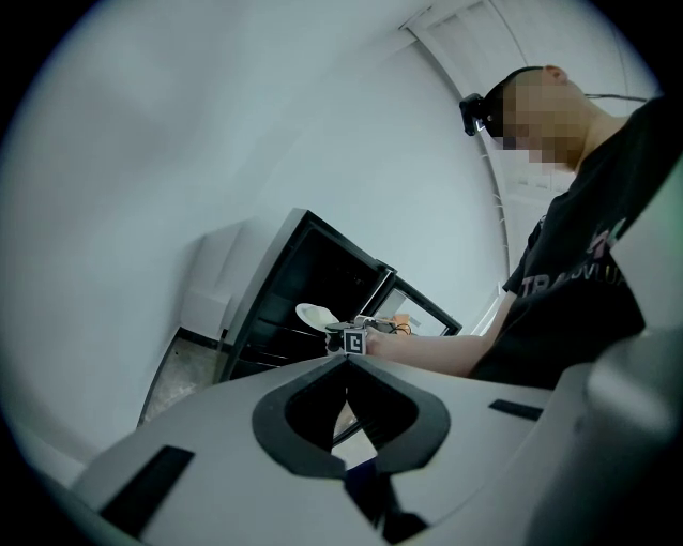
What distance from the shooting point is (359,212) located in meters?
1.001

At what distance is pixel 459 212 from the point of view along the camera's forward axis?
4.397 ft

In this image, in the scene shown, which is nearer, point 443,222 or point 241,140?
point 241,140

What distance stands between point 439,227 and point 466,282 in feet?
3.336

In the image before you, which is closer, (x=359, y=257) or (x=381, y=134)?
(x=359, y=257)

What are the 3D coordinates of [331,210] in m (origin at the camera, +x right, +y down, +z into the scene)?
(-0.061, -0.376, 0.932)

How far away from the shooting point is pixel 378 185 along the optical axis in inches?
38.71

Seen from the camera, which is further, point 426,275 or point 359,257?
point 426,275

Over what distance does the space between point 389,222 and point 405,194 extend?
25.0cm

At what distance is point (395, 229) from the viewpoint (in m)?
1.144

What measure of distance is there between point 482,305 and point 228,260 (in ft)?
11.460

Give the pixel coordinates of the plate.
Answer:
[315,315]

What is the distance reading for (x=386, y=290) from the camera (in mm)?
570

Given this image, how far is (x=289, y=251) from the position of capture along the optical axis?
0.449 m

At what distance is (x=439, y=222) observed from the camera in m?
1.279

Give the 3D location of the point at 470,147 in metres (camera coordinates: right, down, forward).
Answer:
(1.324, -1.307, 1.148)

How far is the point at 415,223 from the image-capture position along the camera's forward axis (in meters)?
1.190

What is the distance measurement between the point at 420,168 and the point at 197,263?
160.4 centimetres
